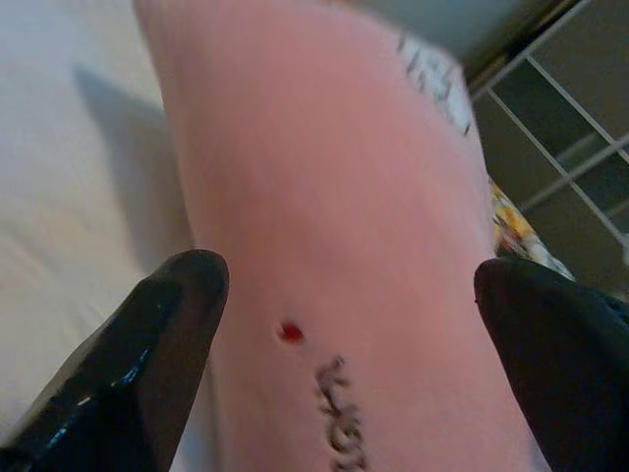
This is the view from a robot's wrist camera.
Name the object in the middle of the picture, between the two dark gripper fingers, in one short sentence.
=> It is a soft pink cushion or plush item with dark stitched-looking markings.
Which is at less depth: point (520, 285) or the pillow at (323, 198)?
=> point (520, 285)
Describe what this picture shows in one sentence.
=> Two dark gripper fingers are positioned on either side of a soft pink, pillow-like object with a small red spot, next to a pale fabric surface.
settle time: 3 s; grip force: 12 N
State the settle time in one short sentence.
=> The settle time is 3 s.
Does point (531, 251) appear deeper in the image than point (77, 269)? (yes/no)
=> yes
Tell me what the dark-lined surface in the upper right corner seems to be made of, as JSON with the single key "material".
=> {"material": "glossy tile or glass panels"}
